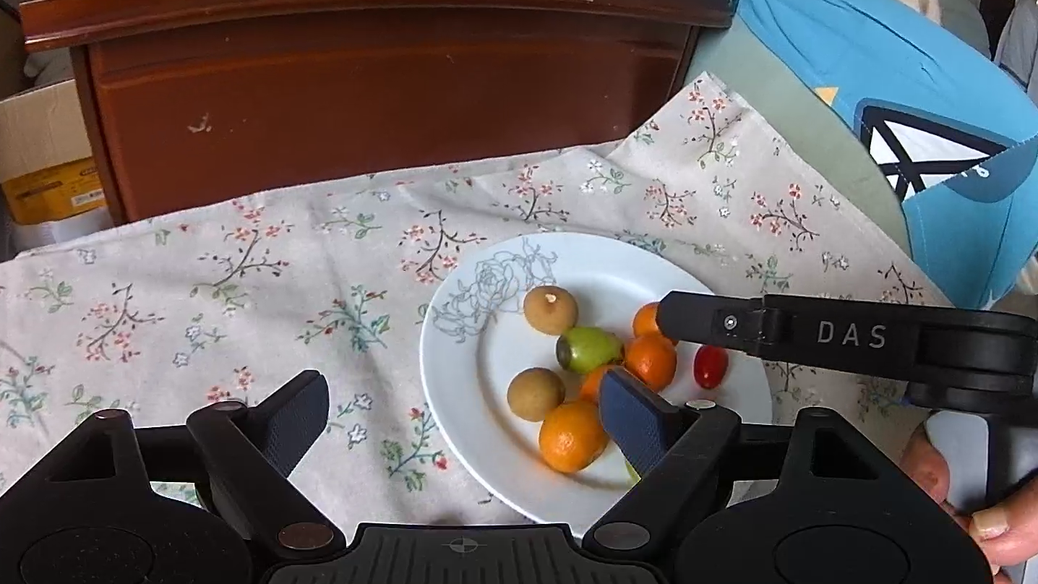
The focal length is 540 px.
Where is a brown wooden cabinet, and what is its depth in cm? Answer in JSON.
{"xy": [378, 89], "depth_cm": 32.7}
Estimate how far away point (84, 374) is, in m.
0.233
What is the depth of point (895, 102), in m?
0.266
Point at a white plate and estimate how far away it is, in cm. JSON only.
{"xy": [465, 386], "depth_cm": 26.0}
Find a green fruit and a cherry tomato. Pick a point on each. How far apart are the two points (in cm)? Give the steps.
Green fruit: pixel (591, 350), depth: about 27.0 cm
Cherry tomato: pixel (710, 366), depth: about 28.1 cm
Gap across the image: about 7.6 cm
Depth gap = 28.1 - 27.0 = 1.1 cm
Total distance = sqrt(gap across the image^2 + depth gap^2) = sqrt(7.6^2 + 1.1^2) = 7.7 cm
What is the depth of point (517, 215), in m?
0.381
